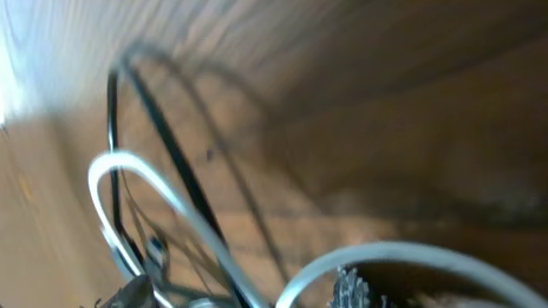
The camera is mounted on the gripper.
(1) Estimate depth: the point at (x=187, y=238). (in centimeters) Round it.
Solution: 16 centimeters.
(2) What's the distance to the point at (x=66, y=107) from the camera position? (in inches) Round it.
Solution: 10 inches.
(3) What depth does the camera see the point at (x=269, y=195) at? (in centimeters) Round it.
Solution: 10 centimeters.
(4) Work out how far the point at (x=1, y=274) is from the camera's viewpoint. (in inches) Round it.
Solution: 29 inches.
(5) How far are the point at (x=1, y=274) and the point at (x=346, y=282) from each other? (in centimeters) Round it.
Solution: 89 centimeters.
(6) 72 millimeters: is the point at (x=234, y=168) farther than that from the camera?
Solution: Yes.
